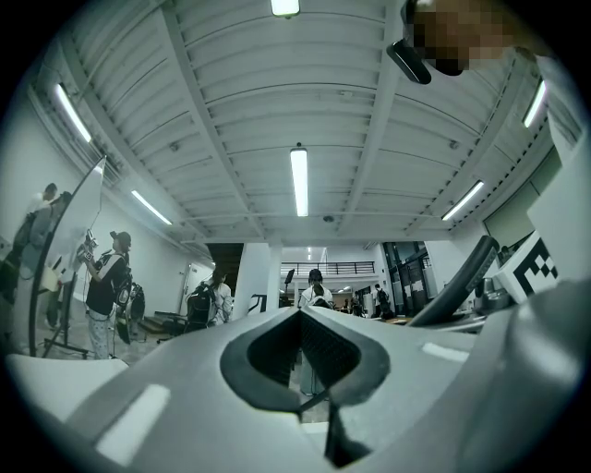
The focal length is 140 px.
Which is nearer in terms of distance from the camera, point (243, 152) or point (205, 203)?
point (243, 152)

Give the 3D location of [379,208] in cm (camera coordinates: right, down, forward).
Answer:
(163.9, -56.3, 248.6)

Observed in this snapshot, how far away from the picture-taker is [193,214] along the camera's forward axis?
278.5cm

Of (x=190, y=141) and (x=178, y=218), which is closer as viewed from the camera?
(x=190, y=141)

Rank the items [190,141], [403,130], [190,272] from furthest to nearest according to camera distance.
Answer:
[190,272] > [190,141] > [403,130]

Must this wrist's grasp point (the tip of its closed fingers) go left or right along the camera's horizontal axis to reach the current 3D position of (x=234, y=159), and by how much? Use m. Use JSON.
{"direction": "left", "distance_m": 0.878}

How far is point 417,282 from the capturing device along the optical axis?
4671mm

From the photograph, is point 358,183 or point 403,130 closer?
point 403,130

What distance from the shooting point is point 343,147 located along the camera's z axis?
1513 mm

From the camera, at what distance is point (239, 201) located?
2.198 metres

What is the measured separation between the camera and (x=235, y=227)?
128.78 inches

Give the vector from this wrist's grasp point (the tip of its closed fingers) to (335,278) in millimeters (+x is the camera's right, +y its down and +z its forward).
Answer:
(1706, 1805, 5799)

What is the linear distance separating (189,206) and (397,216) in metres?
4.551

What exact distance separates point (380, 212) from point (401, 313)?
6.193 meters

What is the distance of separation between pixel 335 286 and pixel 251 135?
6279 millimetres

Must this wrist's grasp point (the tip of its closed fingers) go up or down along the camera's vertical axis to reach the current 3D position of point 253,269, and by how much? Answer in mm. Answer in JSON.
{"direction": "down", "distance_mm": 805}

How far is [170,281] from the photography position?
10.847ft

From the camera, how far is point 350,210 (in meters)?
2.327

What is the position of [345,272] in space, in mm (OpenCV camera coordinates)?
(2206, 1643, 5990)

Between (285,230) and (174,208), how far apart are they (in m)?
2.561

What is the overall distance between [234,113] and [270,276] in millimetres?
2805

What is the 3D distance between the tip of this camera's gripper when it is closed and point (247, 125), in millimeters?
1867

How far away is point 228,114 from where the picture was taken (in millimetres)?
1144

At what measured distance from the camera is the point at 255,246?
376.0 centimetres

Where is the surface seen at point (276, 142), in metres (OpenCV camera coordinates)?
(-0.250, -1.151, 1.503)

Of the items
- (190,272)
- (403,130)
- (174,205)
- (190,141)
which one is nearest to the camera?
(403,130)

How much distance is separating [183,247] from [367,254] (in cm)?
743.9
